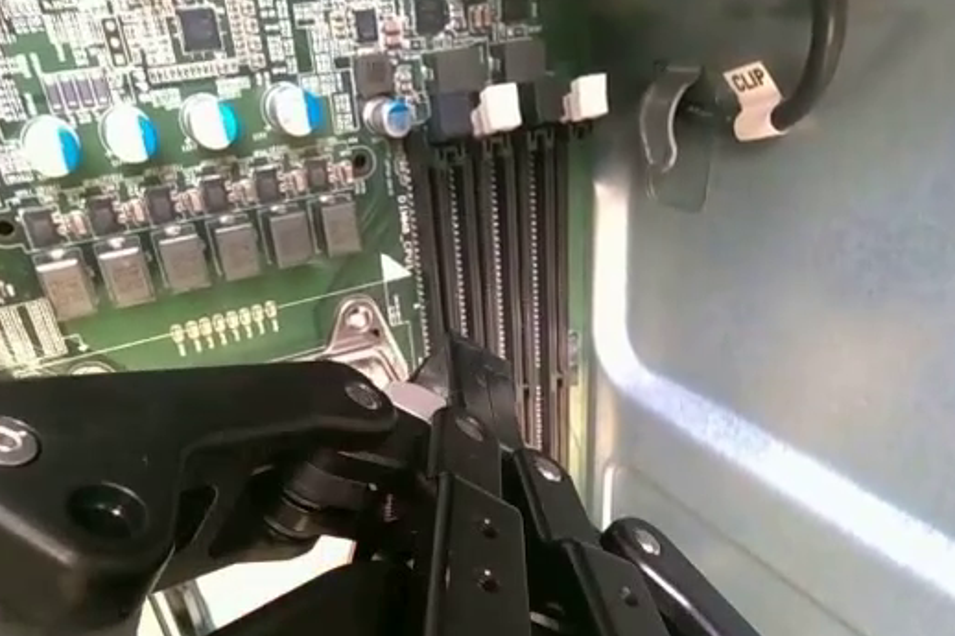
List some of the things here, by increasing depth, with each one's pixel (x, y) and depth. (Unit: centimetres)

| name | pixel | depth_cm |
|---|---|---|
| blue silver capacitor | [50, 146] | 11.6 |
| blue silver capacitor | [128, 133] | 12.0 |
| blue silver capacitor | [207, 120] | 12.5 |
| blue silver capacitor | [290, 109] | 13.0 |
| blue silver capacitor | [395, 118] | 13.8 |
| black memory slot | [447, 187] | 15.7 |
| black memory slot | [465, 181] | 15.8 |
| black memory slot | [434, 246] | 16.1 |
| black memory slot | [548, 209] | 17.0 |

